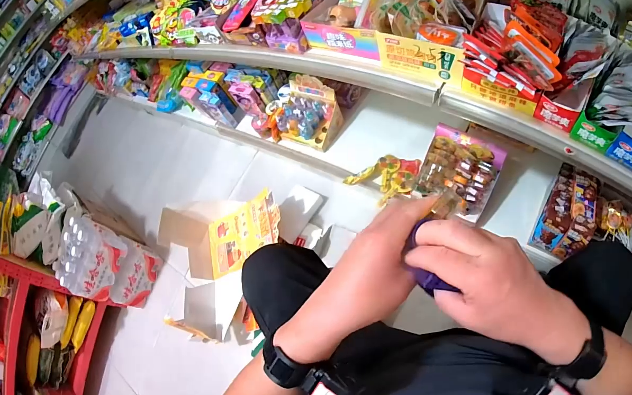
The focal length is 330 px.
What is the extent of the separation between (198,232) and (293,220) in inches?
13.65

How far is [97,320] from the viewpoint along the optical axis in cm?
111.3

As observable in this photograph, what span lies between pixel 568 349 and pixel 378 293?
0.18 meters

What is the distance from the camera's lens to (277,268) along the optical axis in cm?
53.2

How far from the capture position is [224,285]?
1.03 m

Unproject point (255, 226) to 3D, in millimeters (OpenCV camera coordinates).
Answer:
(-200, 88, 1055)

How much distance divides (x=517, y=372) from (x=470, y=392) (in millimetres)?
59

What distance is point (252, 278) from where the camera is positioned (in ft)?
1.78

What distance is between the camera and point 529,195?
767 mm

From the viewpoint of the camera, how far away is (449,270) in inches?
9.28

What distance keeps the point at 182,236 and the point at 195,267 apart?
115mm

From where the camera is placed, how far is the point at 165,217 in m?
1.01

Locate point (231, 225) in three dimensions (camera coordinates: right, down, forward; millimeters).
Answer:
(-299, 91, 1125)

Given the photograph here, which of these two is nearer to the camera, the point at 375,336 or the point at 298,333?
the point at 298,333

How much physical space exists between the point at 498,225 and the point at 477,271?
0.65 meters

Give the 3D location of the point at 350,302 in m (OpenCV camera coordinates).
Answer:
(0.028, 0.090, 0.267)

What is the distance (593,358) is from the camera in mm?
182

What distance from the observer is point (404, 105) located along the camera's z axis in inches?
40.16

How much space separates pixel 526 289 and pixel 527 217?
662 millimetres
